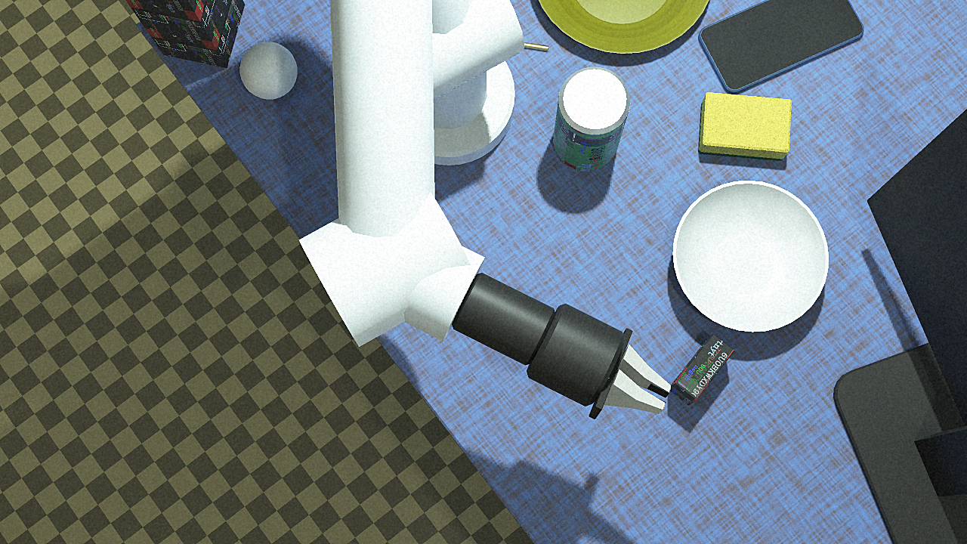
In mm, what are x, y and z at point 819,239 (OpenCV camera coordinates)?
(323, -31, 1176)

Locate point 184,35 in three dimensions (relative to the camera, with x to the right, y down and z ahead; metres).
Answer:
(-0.291, -0.231, 1.192)

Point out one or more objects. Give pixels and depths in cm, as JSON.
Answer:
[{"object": "ball", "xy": [268, 70], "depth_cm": 120.2}, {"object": "bowl", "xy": [750, 256], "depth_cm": 120.8}]

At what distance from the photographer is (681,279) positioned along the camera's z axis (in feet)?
3.831

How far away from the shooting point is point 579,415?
1.181 metres

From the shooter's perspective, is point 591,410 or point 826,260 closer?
point 591,410

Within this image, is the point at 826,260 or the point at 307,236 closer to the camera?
the point at 307,236

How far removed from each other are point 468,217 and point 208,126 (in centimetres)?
113.6

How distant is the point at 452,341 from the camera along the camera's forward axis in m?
1.197

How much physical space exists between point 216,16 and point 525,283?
1.310ft

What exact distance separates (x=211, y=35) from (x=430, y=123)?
1.114ft

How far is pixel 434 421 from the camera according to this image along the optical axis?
2109 millimetres

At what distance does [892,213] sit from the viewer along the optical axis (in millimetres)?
1097

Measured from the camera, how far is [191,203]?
86.53 inches

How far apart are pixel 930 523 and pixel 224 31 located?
833 mm

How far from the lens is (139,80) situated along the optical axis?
2.249 meters

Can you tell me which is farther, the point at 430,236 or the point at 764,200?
the point at 764,200

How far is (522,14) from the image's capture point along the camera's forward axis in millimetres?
1270
